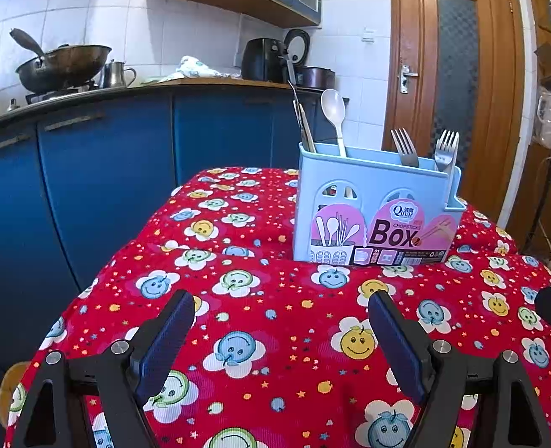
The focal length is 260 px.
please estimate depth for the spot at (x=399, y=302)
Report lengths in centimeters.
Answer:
19.8 centimeters
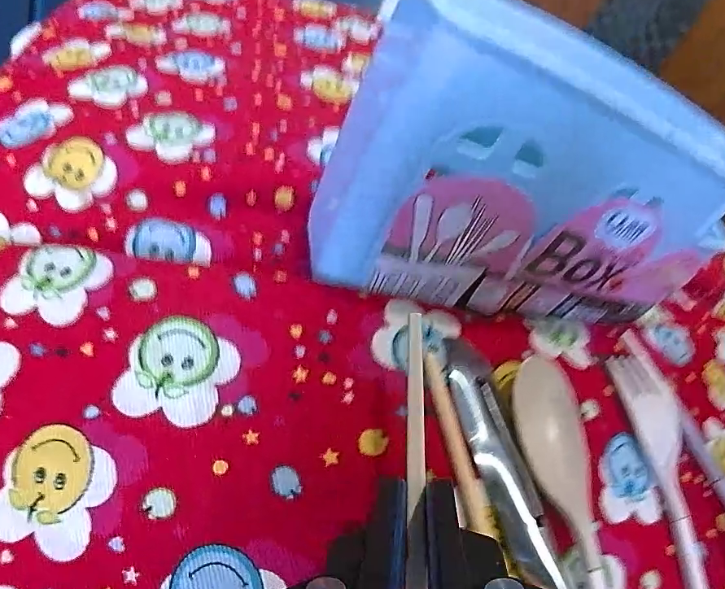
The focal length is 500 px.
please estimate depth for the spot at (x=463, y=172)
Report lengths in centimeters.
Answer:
15.2 centimeters
